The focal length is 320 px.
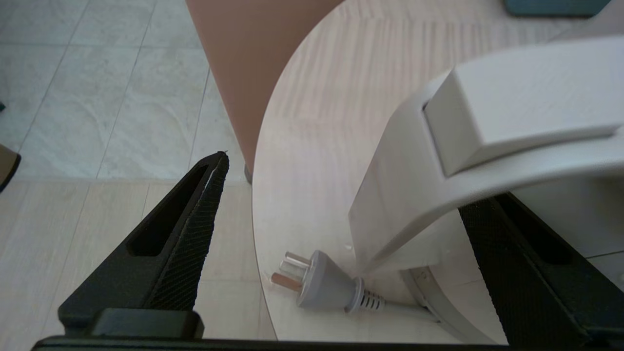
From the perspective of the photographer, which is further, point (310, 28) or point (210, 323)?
point (210, 323)

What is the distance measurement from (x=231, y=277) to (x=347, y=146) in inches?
32.16

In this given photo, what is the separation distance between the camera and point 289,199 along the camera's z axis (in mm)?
248

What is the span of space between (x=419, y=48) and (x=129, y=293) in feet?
1.103

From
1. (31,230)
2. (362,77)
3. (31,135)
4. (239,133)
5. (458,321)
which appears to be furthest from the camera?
(31,135)

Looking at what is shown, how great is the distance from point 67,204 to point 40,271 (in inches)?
8.54

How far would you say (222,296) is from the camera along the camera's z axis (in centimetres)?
94.3

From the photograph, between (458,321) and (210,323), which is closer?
(458,321)

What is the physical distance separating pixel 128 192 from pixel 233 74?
694 mm

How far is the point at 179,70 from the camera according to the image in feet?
4.240

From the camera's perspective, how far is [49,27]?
4.501 feet

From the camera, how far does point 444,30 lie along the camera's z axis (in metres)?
0.335

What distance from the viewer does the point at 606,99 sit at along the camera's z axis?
0.203 ft

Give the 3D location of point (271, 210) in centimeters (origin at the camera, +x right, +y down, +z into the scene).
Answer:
(-3.1, 2.4, 24.3)

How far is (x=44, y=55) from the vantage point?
1308 mm

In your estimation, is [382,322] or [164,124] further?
[164,124]

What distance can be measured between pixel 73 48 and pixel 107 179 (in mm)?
674

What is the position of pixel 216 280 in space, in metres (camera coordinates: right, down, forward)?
(-0.291, 0.307, 0.961)

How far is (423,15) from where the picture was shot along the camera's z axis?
1.126 ft

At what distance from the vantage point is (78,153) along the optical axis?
3.699ft

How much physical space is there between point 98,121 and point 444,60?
1.280 meters

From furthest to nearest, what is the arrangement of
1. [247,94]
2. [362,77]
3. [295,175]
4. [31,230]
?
[31,230]
[247,94]
[362,77]
[295,175]

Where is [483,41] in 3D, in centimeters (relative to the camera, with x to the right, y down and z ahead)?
(18.0, -14.5, 32.9)
